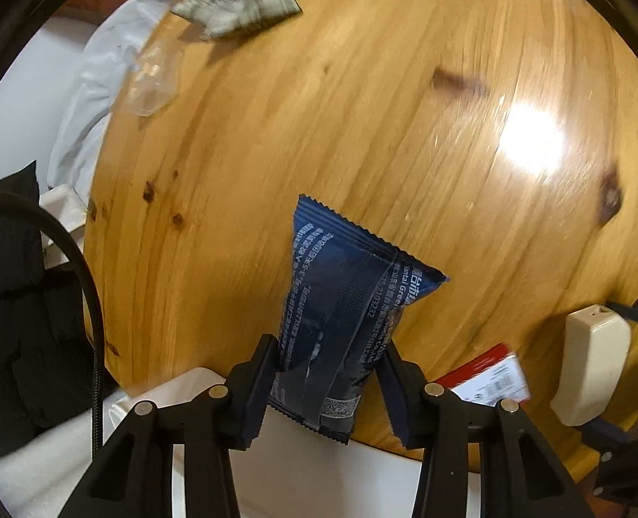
> Please tell me whether the spot at pixel x=251, y=95 or the dark blue packet located at x=335, y=325 is farther from the camera.
The spot at pixel x=251, y=95
> Please tell me the depth of the spot at pixel x=342, y=299 as seen from the camera. Round it.
9 cm
> I'd like the distance from the camera to the spot at pixel x=395, y=104. Round it.
12 cm
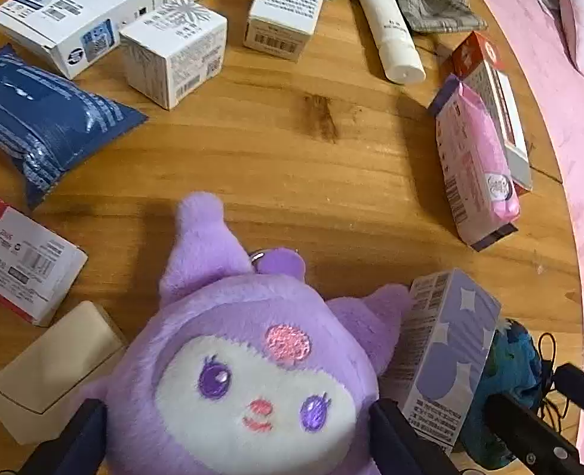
> Please tell me whether the round wooden table located at x=292, y=158 or the purple plush toy located at x=245, y=414 is farther from the camera.
The round wooden table
> Please tell me the depth of the spot at pixel x=509, y=239 as seen from the camera. Round it.
22 cm
> I'd like the distance from the camera to the blue packet located at x=36, y=122. Round it.
13 cm
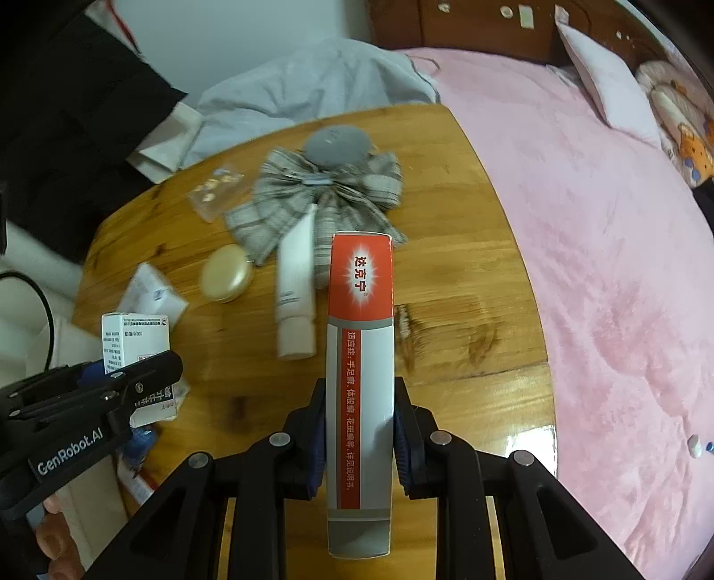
> Please tell me whether the spot at pixel x=202, y=138 or the spot at pixel x=529, y=181 is farther from the camera.
The spot at pixel x=202, y=138
> Please tell me the depth of the spot at pixel x=586, y=316 as seen from the camera. Round it.
27 cm
> I'd like the distance from the camera to the spot at pixel x=362, y=321. Round it.
9 cm
